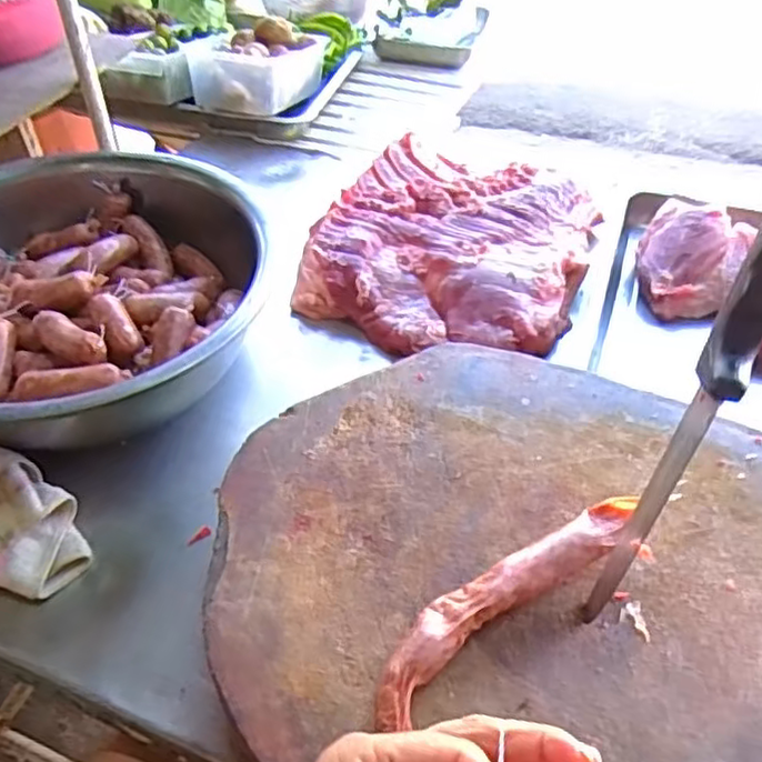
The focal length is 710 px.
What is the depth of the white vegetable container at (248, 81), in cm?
109.8
